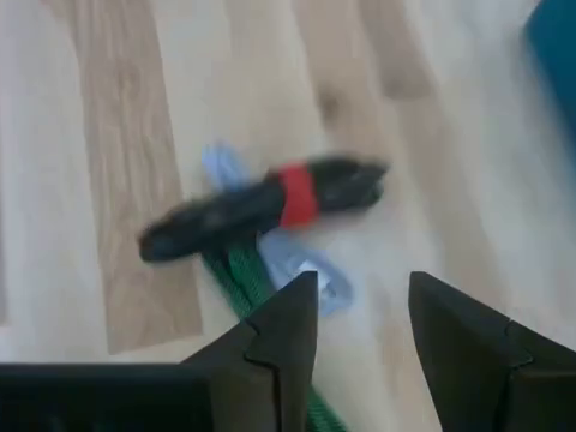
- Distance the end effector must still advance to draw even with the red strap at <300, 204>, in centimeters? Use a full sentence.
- The remaining forward travel before the fingers are even with the red strap at <300, 204> is 9.7 cm.
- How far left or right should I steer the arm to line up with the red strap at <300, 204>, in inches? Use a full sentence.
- Centering the tool tip on the red strap at <300, 204> calls for a sideways translation of 1.0 in left.
